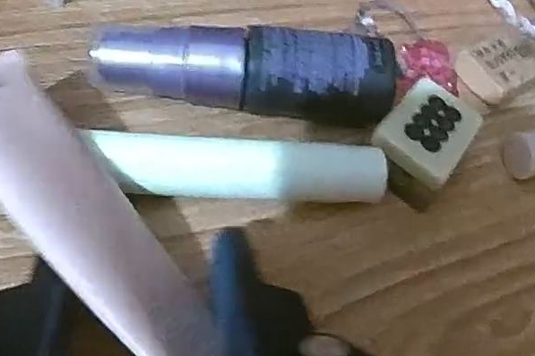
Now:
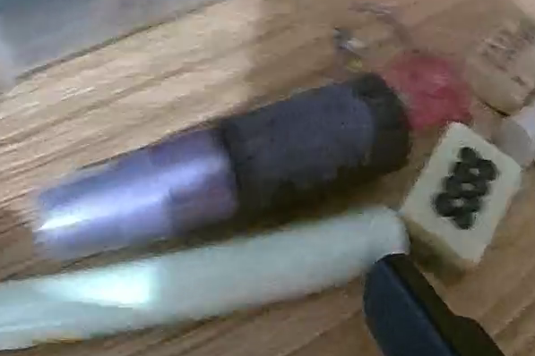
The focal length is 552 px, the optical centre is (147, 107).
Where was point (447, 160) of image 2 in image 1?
[419, 101]
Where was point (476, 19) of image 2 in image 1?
[479, 37]
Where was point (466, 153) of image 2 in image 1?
[435, 100]
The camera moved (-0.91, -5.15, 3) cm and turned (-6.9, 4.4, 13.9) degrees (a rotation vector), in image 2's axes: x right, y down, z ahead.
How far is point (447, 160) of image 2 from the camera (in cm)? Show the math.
Same point in image 1: (419, 101)
Lens distortion: too large to triangulate
Depth ≈ 12.3 cm
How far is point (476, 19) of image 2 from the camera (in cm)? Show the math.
Same point in image 1: (479, 37)
Lens distortion: too large to triangulate
Depth ≈ 17.1 cm
